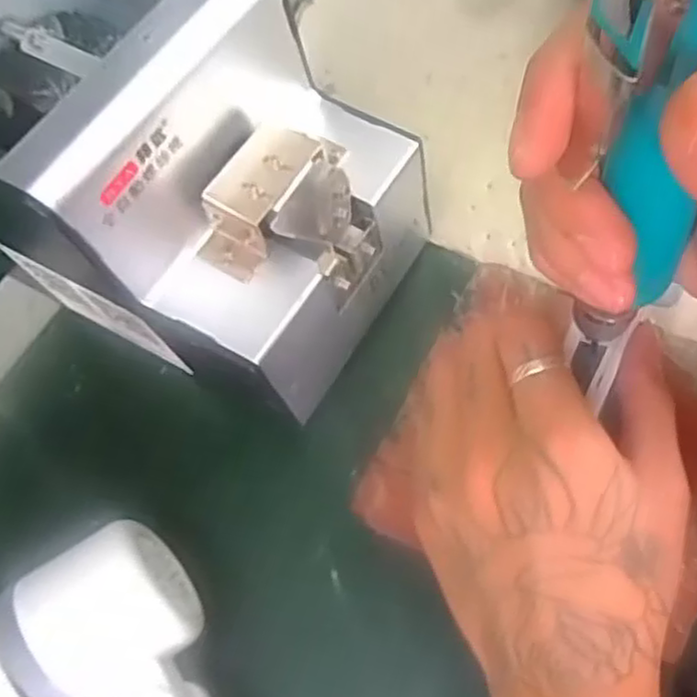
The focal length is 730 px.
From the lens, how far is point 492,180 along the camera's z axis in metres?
0.401

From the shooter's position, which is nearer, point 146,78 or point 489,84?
point 146,78

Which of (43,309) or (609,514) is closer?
(609,514)

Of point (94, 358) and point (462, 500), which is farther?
point (94, 358)

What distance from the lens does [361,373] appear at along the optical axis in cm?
38.1

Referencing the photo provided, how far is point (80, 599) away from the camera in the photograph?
0.294 meters

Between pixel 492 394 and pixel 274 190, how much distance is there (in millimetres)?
120

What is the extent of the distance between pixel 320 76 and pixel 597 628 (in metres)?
0.352

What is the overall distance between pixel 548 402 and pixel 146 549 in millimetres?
185

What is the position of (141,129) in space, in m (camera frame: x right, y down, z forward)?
(-0.066, -0.074, 0.273)

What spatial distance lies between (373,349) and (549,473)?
6.97 inches

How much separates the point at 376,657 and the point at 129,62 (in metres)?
0.251

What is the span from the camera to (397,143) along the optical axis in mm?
325

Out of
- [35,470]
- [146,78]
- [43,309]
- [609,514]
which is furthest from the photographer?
[43,309]

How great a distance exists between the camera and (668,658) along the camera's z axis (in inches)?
9.91

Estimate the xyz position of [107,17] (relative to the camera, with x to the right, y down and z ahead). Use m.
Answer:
(-0.096, -0.141, 0.347)

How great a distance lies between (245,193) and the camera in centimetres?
29.5

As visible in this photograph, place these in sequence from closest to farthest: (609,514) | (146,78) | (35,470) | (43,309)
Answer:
(609,514) < (146,78) < (35,470) < (43,309)

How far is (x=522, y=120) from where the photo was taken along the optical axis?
0.556 ft

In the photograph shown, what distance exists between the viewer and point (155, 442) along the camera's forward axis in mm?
377

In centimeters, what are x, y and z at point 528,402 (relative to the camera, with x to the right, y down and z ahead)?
(5.9, 1.7, 22.7)

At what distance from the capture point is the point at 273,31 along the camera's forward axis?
319mm

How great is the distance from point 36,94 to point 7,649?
0.726ft
